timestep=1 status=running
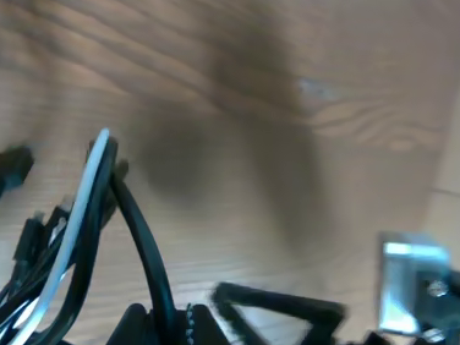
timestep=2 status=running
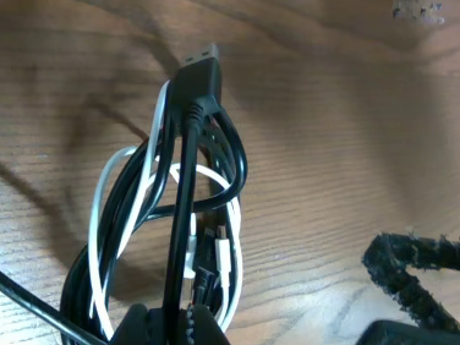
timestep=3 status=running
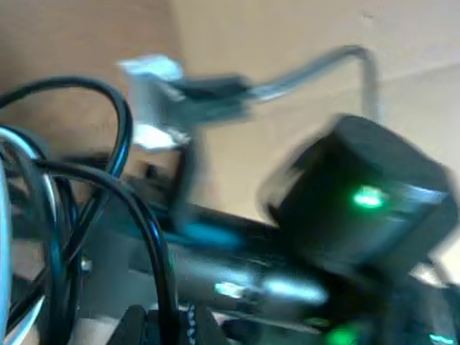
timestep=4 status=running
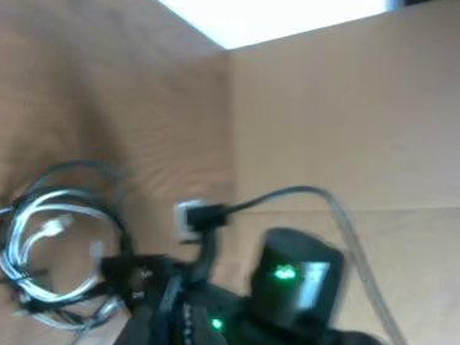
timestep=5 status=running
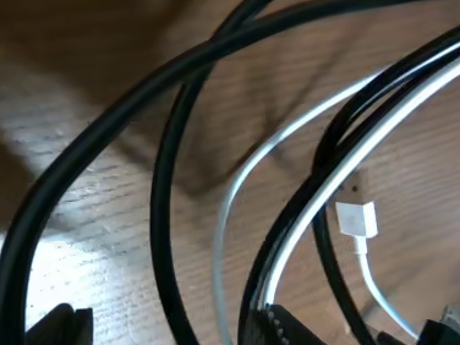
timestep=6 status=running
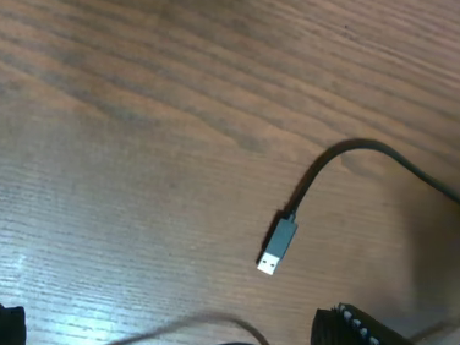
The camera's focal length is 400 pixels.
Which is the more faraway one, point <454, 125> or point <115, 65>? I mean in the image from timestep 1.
point <454, 125>
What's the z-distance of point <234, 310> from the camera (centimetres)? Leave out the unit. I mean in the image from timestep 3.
20.2
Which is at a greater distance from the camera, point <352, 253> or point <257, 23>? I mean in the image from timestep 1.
point <352, 253>
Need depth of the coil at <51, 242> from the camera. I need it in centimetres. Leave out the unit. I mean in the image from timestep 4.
43.0
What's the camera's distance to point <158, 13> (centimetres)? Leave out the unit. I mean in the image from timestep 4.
69.9
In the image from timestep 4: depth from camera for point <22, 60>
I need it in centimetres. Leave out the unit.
40.9
